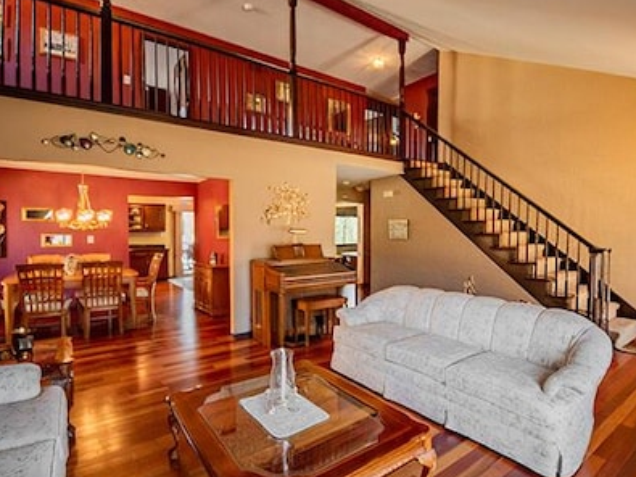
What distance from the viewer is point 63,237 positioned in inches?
273

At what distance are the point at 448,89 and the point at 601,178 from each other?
3289mm

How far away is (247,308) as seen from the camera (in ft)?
17.4

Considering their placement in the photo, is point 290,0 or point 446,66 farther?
point 446,66

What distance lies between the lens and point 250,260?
17.3 feet

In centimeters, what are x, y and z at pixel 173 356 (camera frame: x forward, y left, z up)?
(448, 163, -135)

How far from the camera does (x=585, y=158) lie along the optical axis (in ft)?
18.0

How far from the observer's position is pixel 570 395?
2.16 meters

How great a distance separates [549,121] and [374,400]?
5667 millimetres

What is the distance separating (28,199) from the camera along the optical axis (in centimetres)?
665

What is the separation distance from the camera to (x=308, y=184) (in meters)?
5.68

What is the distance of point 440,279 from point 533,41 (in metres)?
3.45

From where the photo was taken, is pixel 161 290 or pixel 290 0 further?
pixel 161 290

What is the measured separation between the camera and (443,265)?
5.92 metres

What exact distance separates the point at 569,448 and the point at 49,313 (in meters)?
5.53

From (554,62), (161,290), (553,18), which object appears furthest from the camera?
(161,290)

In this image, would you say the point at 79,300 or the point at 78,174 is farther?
the point at 78,174

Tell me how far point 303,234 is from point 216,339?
6.10ft

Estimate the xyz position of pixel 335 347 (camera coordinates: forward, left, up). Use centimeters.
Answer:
(383, -19, -109)

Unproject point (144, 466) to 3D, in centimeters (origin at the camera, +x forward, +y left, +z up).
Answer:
(244, 106, -141)

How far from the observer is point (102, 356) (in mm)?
4484

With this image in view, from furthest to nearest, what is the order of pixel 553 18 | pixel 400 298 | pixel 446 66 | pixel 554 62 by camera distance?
1. pixel 446 66
2. pixel 554 62
3. pixel 400 298
4. pixel 553 18

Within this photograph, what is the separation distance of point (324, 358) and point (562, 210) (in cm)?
437
